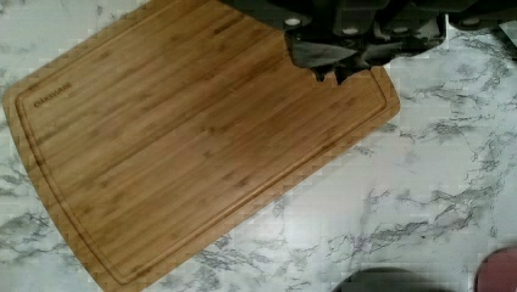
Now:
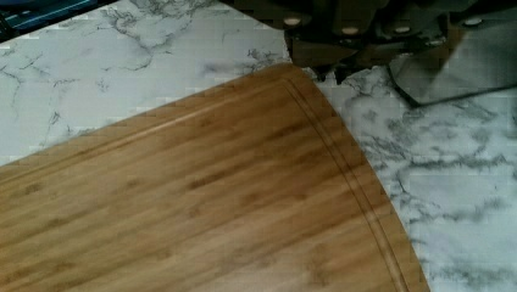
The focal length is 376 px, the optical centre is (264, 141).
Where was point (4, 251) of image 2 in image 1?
[98, 97]
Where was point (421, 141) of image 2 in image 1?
out of view
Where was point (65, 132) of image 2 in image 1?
[109, 16]
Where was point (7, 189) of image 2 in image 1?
[85, 58]
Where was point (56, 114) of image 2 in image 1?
[98, 5]
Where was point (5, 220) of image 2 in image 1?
[92, 78]
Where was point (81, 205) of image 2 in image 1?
[142, 58]
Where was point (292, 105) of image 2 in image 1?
out of view
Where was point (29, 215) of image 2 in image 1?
[108, 72]
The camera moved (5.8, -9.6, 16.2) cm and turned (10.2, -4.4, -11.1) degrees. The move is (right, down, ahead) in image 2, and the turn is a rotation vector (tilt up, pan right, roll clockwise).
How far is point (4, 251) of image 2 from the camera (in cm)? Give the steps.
In image 1: (98, 97)
Lens distortion: small
Without the rotation = (98, 97) rotated by (-10.2, 4.4, 11.1) degrees = (138, 137)
Parallax in x = 138 − 4 = 134 px
Pixels from centre = 138 − 264 = -126 px
Depth = (focal length × move right − pixels from centre × move ahead) / parallax = (376 × 5.8 − (-126) × 16.2) / 134 = (2180.8 − (-2041.2)) / 134 = 4222 / 134 = 31.5 cm
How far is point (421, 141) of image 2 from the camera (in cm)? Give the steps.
In image 1: out of view, so can't triangulate
Estimated depth ≈ 35.2 cm
